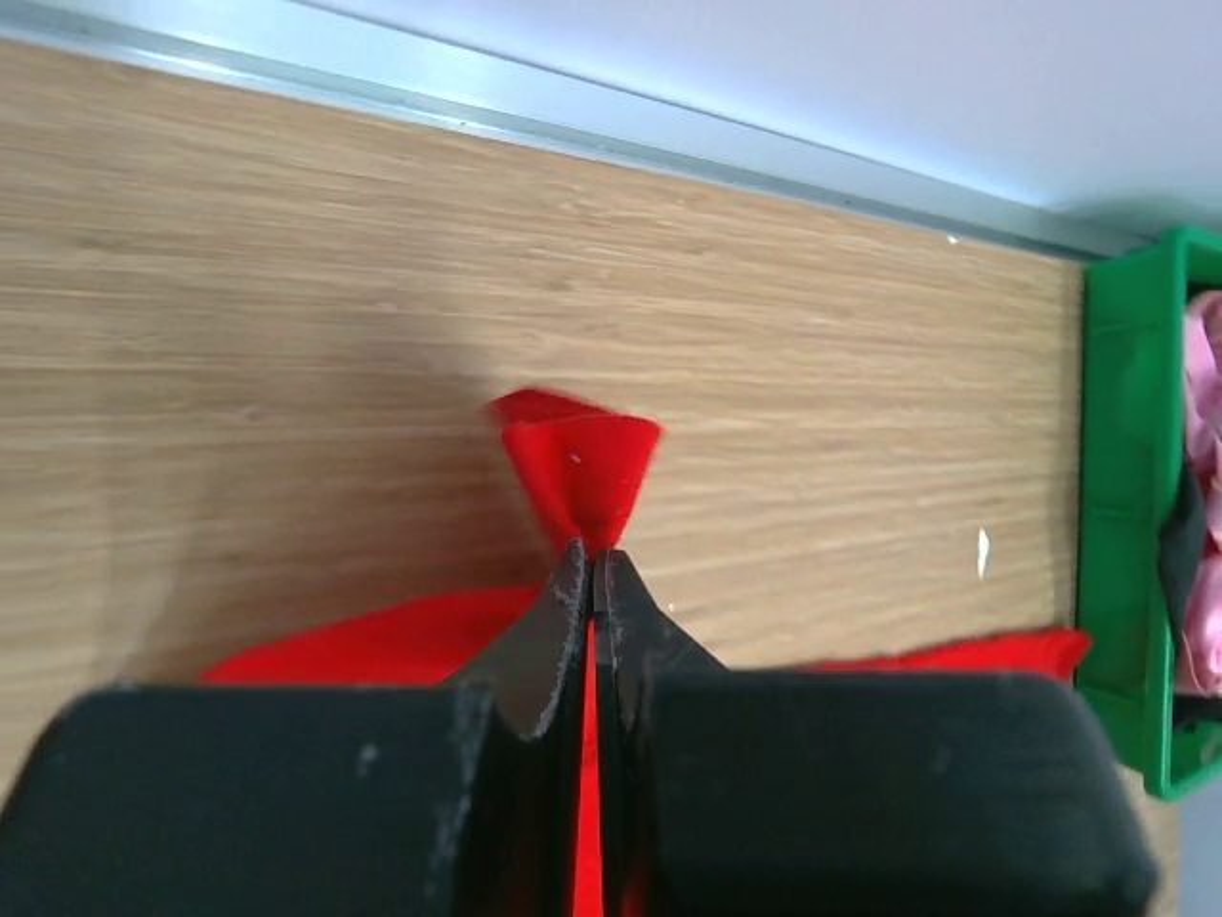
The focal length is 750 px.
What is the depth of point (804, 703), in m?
0.033
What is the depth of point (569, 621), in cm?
9.9
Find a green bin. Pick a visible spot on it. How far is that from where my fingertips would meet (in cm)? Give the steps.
Where the fingertips would meet: pixel (595, 554), depth ~ 14.9 cm
Green bin: pixel (1138, 291), depth ~ 48.5 cm
Forward = object depth - fingertip depth = 48.5 - 14.9 = 33.6 cm
Right of the fingertips ~ 34.8 cm
Down from the fingertips ~ -13.0 cm
Total distance = sqrt(forward**2 + right**2 + down**2) = sqrt(33.6**2 + 34.8**2 + (-13.0)**2) = 50.1 cm
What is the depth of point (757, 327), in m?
0.353
